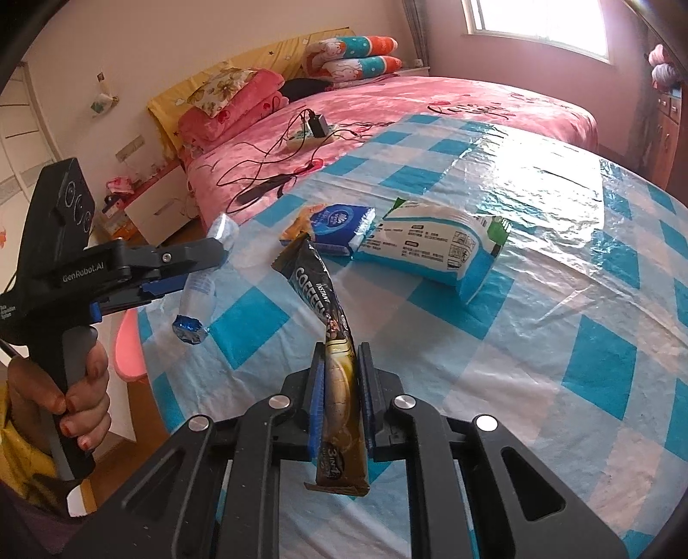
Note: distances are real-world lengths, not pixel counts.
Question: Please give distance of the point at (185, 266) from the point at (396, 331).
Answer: Approximately 13.3 centimetres

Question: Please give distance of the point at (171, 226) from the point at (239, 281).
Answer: Approximately 181.1 centimetres

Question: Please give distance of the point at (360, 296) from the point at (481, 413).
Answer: Approximately 10.9 centimetres

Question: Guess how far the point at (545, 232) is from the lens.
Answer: Approximately 17.7 centimetres

